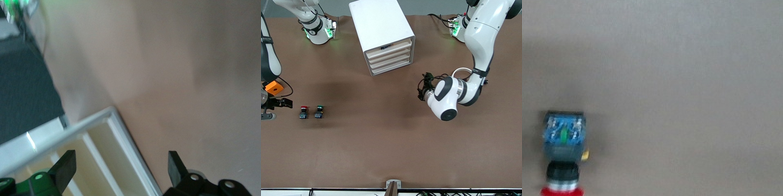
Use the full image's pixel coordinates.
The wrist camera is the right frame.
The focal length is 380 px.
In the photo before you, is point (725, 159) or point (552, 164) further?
point (725, 159)

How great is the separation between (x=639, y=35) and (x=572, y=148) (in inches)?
4.55

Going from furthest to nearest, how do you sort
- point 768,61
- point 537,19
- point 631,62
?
point 768,61 > point 631,62 > point 537,19

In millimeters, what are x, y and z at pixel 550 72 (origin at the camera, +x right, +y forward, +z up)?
(-92, 328, 23)

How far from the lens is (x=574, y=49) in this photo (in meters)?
0.327

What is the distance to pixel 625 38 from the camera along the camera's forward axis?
0.333 meters

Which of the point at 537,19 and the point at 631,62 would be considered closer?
the point at 537,19

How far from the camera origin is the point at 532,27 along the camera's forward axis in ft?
1.039

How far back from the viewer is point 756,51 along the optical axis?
0.357 m

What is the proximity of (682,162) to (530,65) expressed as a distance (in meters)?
0.170

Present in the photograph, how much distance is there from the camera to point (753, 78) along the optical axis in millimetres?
361

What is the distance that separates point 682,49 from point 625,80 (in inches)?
2.28

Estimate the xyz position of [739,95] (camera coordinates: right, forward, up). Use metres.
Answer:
(0.078, 0.362, 0.003)

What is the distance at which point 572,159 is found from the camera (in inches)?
12.57

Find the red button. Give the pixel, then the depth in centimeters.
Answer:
[563, 154], 31.6 centimeters

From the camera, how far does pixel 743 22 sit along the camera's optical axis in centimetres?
34.9

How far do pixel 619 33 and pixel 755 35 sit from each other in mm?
122

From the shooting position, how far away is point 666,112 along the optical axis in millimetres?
353
